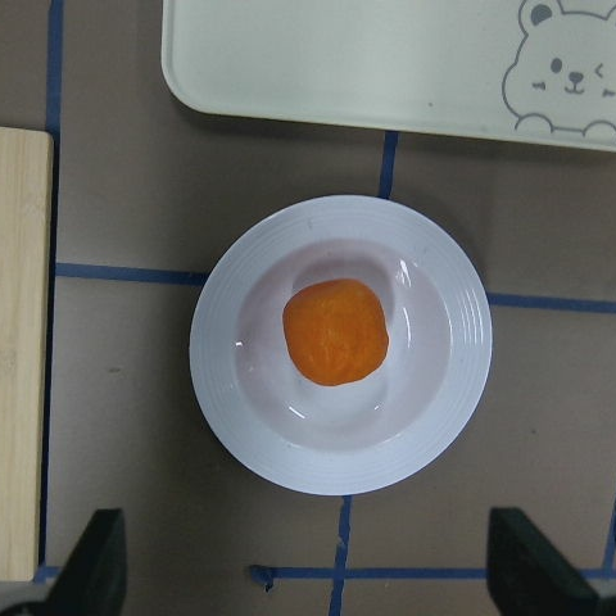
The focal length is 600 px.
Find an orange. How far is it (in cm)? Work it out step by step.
Pixel: (335, 333)
Edges: (325, 281), (346, 383)
Apparent size = √((346 - 325)² + (383 - 281)²) = 104 px
Real size ≈ 7.2 cm
Depth = focal length × real size / apparent size = 600 × 7.2 / 104 = 41.5 cm
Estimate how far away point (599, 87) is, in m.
0.452
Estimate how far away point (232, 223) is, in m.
0.438
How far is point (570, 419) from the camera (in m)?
0.496
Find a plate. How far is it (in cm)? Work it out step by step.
Pixel: (352, 436)
Edges: (232, 453), (448, 237)
Apparent size = √((448 - 232)² + (453 - 237)²) = 305 px
Real size ≈ 22.0 cm
Depth = focal length × real size / apparent size = 600 × 22.0 / 305 = 43.3 cm
